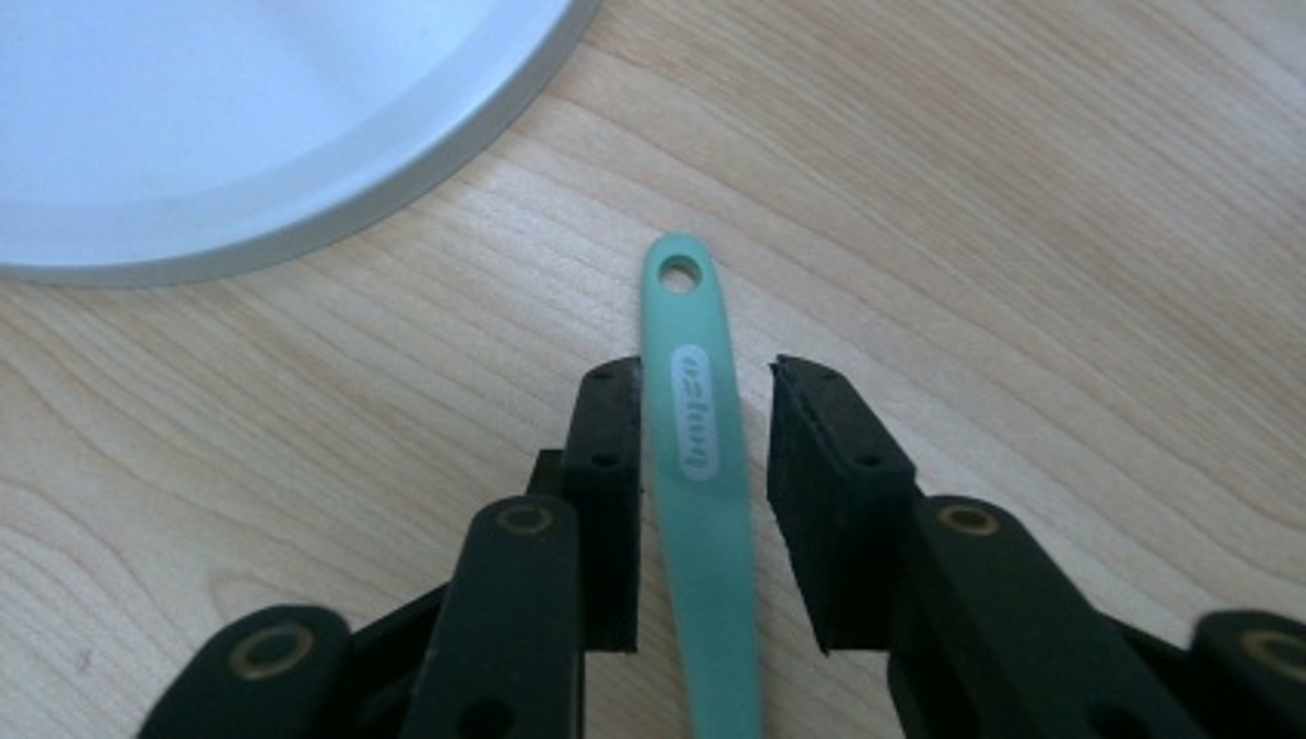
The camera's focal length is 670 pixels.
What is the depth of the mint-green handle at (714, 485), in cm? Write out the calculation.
Real size ≈ 1.6 cm
Edge pixels: (658, 493), (746, 482)
Size in pixels = √((746 − 658)² + (493 − 482)²) = 89 px
Distance = focal length × real size / size in pixels = 670 × 1.6 / 89 = 12.0 cm
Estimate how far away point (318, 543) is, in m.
0.13
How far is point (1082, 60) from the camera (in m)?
0.14
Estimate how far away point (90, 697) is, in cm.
12.2
